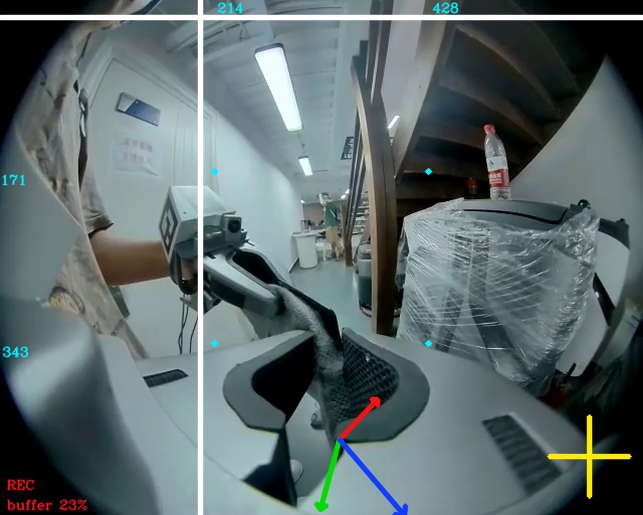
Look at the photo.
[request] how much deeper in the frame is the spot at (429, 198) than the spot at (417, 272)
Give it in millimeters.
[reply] 559 millimeters
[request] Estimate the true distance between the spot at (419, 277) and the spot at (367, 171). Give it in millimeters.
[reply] 829 millimeters
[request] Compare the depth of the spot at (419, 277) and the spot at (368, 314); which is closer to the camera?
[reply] The spot at (419, 277)
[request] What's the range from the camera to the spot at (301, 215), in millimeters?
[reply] 4651 millimeters
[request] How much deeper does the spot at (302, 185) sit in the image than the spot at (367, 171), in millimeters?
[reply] 3482 millimeters
